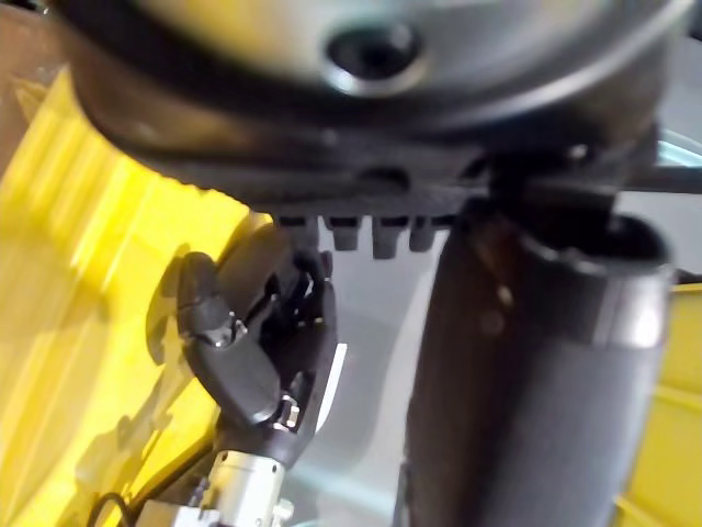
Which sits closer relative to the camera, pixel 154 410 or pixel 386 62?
pixel 386 62

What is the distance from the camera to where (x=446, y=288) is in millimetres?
59

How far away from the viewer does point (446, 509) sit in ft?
0.20

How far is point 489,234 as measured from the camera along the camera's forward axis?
0.167 ft

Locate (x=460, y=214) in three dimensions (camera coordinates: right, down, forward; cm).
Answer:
(1.7, -1.2, 6.1)

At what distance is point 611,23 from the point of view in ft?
0.13

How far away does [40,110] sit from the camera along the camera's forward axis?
0.13 metres

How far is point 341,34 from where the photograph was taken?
0.04m

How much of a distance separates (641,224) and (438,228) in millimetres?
45

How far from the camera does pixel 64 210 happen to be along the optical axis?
137 millimetres

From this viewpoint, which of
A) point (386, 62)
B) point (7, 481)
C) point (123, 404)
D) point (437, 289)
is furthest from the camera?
point (123, 404)

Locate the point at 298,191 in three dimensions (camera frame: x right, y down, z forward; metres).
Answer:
(-0.013, -0.017, 0.062)

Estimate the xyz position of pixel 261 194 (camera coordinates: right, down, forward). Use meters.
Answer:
(-0.021, -0.017, 0.065)

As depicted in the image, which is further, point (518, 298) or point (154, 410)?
point (154, 410)

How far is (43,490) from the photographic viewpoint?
0.16m

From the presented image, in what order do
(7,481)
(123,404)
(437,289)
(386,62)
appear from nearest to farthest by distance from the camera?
(386,62), (437,289), (7,481), (123,404)

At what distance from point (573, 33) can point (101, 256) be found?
18.1cm

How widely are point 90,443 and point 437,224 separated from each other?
0.22m

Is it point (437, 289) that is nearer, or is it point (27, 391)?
point (437, 289)

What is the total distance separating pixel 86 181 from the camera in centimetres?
13.9

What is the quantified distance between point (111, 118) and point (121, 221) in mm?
123

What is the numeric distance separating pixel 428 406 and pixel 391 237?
5.3cm
